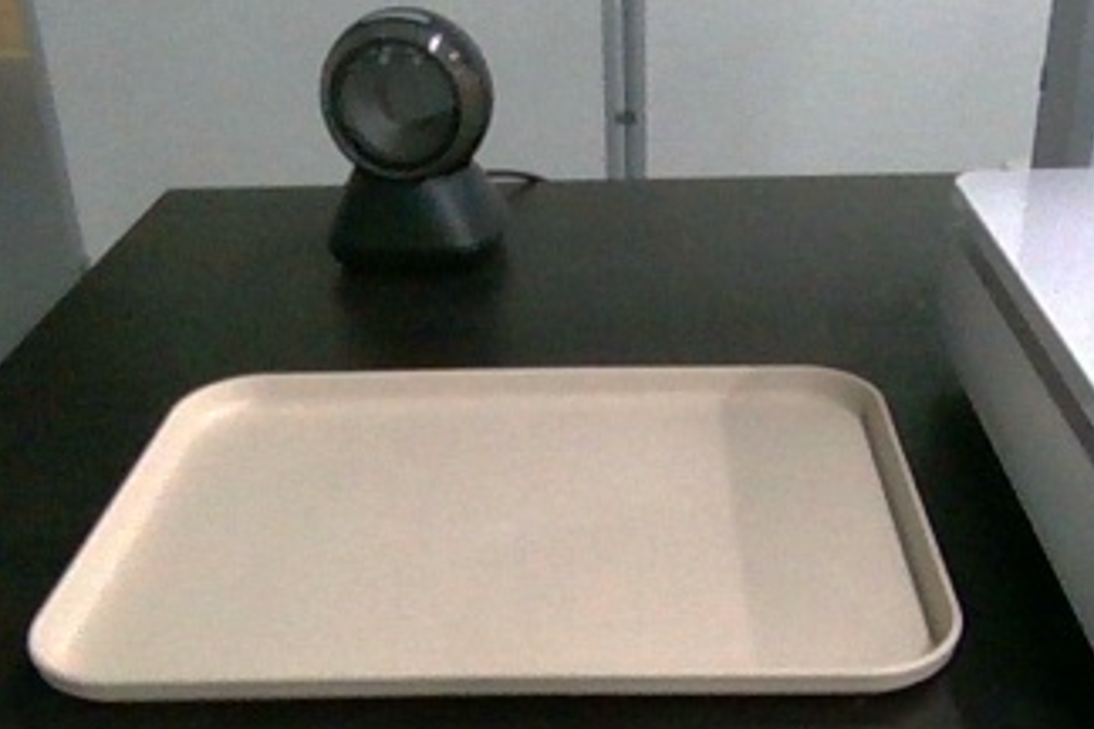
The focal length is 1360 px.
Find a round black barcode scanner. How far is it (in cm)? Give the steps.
Pixel: (410, 99)
Endpoints: (402, 7), (420, 263)
Apparent size = √((420 - 402)² + (263 - 7)²) = 257 px
Real size ≈ 13.3 cm
Depth = focal length · real size / apparent size = 1360 · 13.3 / 257 = 70.4 cm
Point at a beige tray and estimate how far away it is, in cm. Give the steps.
Pixel: (589, 528)
Endpoints: (88, 537), (925, 527)
Apparent size = √((925 - 88)² + (537 - 527)²) = 837 px
Real size ≈ 30.1 cm
Depth = focal length · real size / apparent size = 1360 · 30.1 / 837 = 48.9 cm
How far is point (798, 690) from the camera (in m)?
0.419
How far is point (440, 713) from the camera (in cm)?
42.2
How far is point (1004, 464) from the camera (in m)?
0.505
